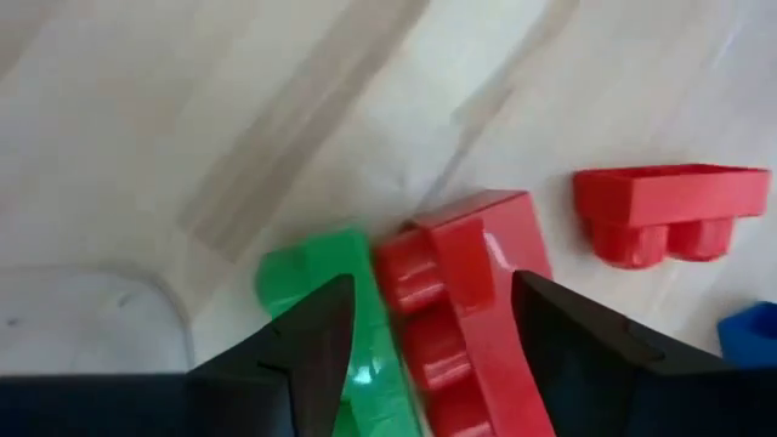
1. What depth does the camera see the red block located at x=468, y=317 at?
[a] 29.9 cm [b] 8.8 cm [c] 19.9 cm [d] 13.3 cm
d
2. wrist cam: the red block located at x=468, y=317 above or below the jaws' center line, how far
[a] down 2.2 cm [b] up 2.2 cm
a
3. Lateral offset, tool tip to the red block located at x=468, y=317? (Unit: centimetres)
Right 1.5 cm
